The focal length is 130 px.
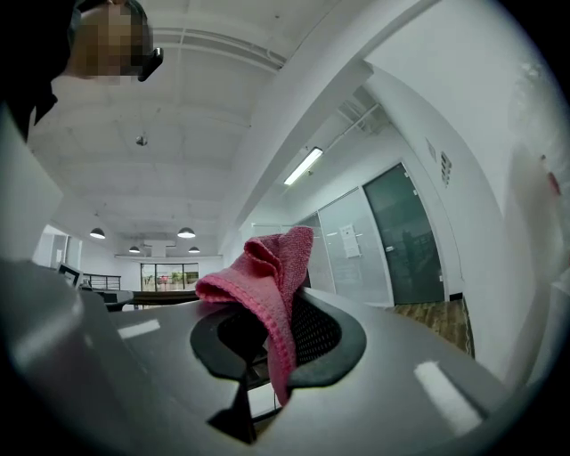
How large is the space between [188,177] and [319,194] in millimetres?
3357

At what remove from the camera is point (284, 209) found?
162.39 inches

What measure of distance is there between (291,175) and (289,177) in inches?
2.34

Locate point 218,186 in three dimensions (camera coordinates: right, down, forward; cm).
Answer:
(-187.5, -103.0, 350.1)

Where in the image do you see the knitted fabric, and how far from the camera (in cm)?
(266, 276), 9.1 cm

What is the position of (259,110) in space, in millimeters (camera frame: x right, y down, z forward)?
(-372, -1662, 1623)

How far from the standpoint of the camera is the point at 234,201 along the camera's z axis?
2.55 meters

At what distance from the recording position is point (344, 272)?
253.9 cm

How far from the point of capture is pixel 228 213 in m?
3.12

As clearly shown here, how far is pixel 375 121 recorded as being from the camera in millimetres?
1823

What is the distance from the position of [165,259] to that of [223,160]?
6136mm

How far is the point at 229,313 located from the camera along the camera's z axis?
0.210 feet

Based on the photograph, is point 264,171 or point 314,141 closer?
point 264,171

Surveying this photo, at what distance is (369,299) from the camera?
205.3cm

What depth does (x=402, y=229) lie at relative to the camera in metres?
1.68

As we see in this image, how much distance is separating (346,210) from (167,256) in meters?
7.69

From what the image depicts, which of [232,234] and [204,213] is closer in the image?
[232,234]

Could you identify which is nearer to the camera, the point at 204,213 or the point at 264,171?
the point at 264,171
